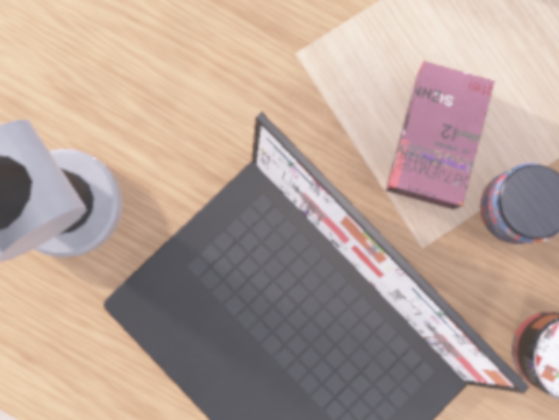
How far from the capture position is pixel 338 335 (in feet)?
3.404

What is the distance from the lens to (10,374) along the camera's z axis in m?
1.062

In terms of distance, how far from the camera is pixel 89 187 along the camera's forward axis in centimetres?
102.8

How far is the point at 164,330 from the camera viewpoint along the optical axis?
3.431 ft

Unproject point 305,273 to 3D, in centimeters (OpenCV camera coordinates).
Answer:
(2.8, 6.7, 104.4)

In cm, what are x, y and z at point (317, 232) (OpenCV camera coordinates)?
(4.1, 2.4, 104.6)

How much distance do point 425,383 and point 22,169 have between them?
473 millimetres

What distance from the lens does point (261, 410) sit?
103.7 centimetres

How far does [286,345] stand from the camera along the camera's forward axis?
40.95 inches

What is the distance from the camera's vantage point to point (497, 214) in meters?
0.965

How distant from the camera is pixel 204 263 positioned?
1.047 m
